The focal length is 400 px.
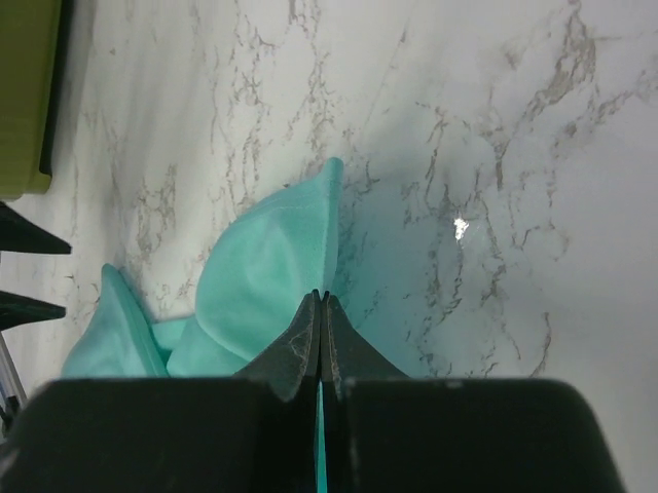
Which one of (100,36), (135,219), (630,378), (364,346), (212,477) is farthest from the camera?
(100,36)

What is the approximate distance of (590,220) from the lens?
0.449ft

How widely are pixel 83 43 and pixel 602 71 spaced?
0.456m

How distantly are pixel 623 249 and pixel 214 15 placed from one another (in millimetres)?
267

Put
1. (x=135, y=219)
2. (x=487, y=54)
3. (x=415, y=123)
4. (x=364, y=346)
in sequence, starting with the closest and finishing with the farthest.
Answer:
1. (x=364, y=346)
2. (x=487, y=54)
3. (x=415, y=123)
4. (x=135, y=219)

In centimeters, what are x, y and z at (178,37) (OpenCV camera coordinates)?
(-10.9, -15.4, 29.2)

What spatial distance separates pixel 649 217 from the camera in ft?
0.416

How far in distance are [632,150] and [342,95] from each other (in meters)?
0.124

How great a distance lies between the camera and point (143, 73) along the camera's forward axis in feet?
1.075

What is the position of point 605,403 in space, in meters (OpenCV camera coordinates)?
(0.096, 0.054, 0.137)

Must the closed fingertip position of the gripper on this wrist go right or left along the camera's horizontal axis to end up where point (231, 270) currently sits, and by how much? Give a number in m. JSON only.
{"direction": "left", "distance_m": 0.053}

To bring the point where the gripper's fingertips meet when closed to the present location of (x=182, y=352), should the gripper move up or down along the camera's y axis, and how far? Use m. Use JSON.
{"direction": "down", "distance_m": 0.052}

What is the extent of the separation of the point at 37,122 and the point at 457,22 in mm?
460

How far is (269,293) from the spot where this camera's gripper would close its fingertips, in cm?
7.4

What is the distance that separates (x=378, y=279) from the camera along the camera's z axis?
0.193 meters

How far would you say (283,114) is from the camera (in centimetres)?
22.8

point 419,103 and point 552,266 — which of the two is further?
point 419,103

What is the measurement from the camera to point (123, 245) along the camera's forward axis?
365 mm

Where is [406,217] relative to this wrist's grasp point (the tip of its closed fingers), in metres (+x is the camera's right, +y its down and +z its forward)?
(0.038, -0.034, 0.033)

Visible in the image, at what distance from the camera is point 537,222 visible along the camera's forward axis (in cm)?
14.8

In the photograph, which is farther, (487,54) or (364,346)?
(487,54)

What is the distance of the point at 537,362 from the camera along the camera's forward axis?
0.150 metres

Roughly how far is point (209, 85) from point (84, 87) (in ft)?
0.724

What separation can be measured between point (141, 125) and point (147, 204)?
0.218ft

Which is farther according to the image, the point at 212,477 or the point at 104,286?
the point at 104,286

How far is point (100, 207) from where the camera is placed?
39.5 centimetres

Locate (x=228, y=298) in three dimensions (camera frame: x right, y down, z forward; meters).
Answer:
(-0.058, 0.030, 0.236)
